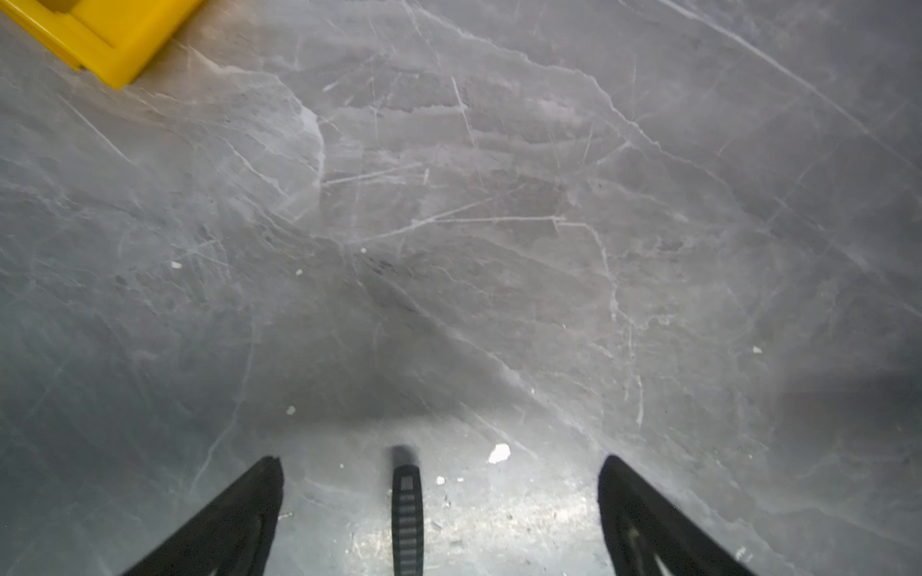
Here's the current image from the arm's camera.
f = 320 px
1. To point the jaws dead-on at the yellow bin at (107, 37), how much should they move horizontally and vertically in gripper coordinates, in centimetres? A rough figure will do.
left by 18, then up by 12
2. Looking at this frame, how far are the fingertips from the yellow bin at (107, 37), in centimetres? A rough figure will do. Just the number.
26
